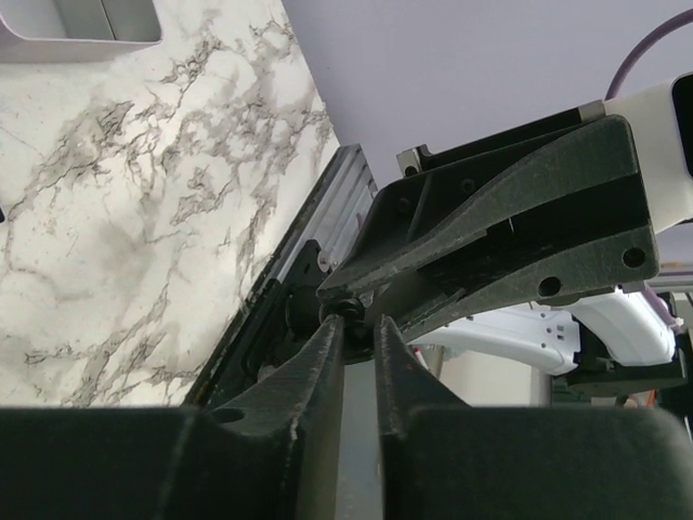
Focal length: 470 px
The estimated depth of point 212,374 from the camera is 44.6 cm.
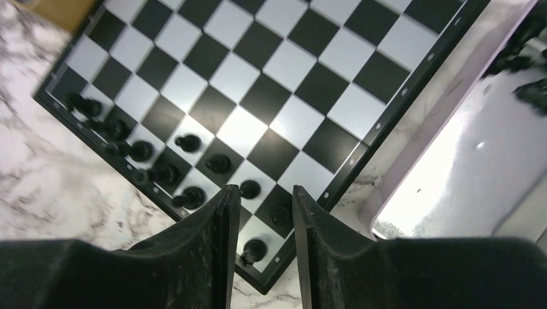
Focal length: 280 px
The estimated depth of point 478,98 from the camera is 21.2 cm.
